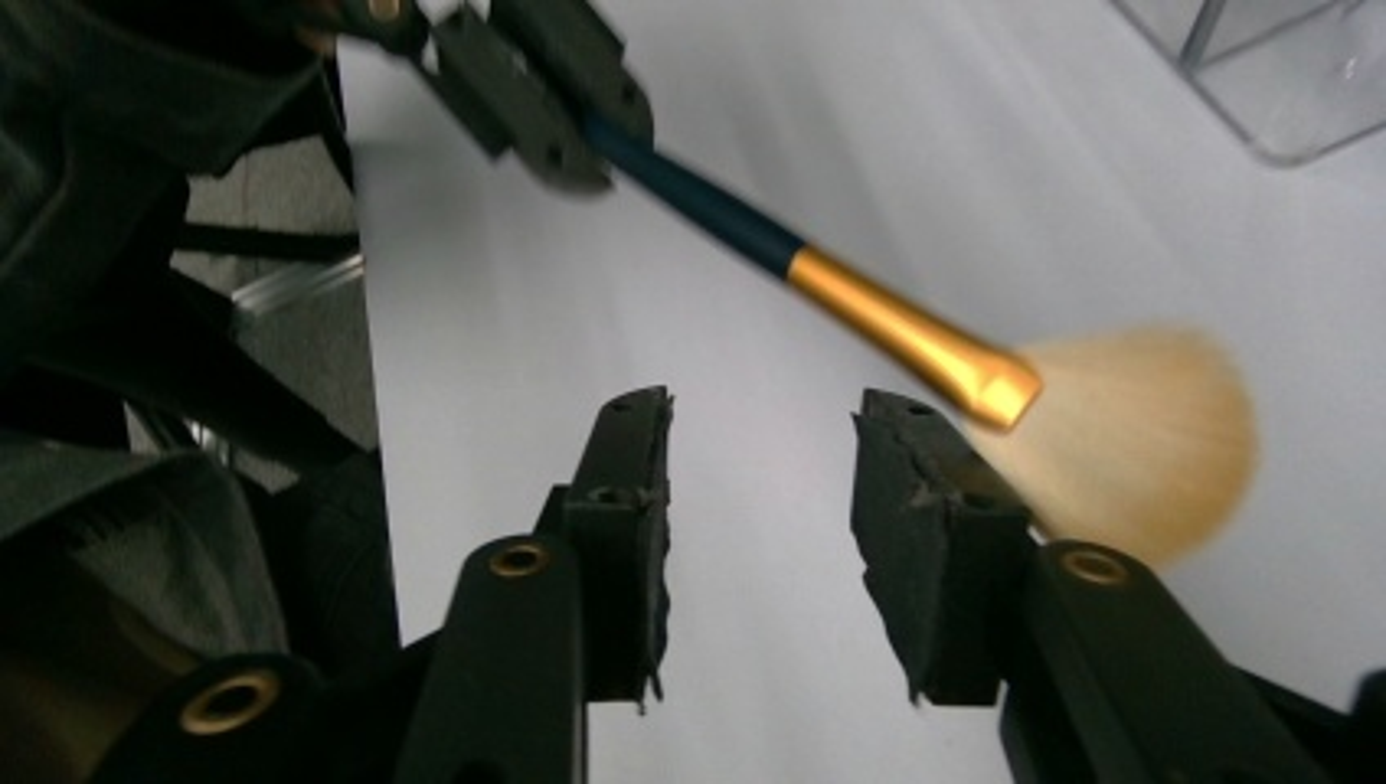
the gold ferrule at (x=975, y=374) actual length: 3.3 cm
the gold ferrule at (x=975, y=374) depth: 7.9 cm
